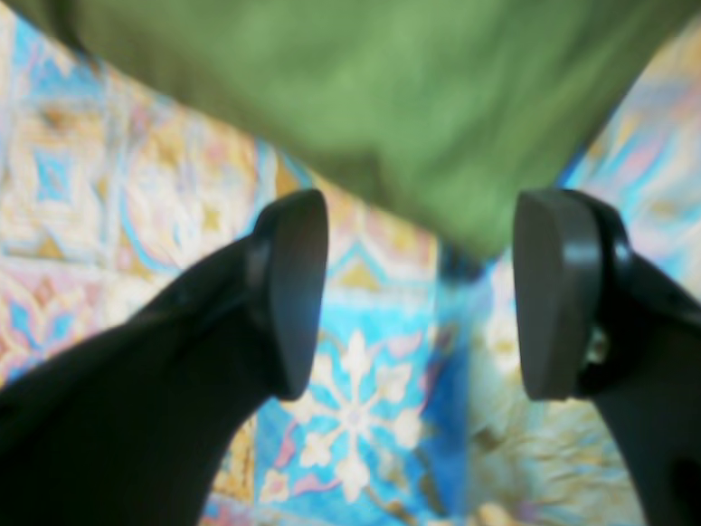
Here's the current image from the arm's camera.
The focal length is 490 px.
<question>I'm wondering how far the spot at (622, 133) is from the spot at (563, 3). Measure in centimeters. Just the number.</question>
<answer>5.2</answer>
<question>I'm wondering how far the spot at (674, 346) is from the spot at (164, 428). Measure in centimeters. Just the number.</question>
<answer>7.4</answer>
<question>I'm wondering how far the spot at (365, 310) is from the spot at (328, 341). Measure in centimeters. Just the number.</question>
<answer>2.0</answer>
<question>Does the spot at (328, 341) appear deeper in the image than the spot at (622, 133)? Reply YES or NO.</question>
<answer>YES</answer>
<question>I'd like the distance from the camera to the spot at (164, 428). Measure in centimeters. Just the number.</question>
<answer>7.6</answer>
